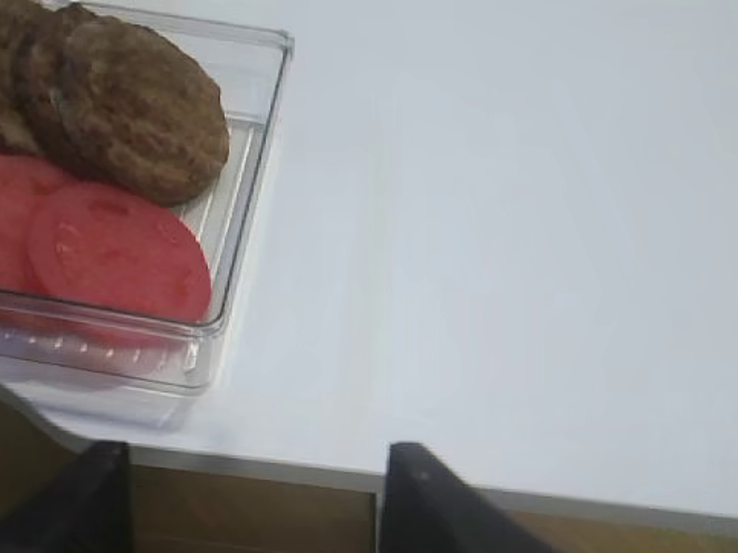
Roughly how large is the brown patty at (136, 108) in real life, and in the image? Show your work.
Actual size ~ 8.5 cm
Endpoints: (64, 56), (220, 168)
Apparent size = sqrt((220 - 64)**2 + (168 - 56)**2) = 192 px
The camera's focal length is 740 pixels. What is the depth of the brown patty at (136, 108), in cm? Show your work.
Depth = focal length * actual size / apparent size = 740 * 8.5 / 192 = 32.8 cm
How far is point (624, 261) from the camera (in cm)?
36.4
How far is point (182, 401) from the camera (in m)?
0.305
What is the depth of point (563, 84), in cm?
44.4
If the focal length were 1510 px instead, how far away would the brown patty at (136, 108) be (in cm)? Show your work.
Depth = focal length * actual size / apparent size = 1510 * 8.5 / 192 = 66.8 cm
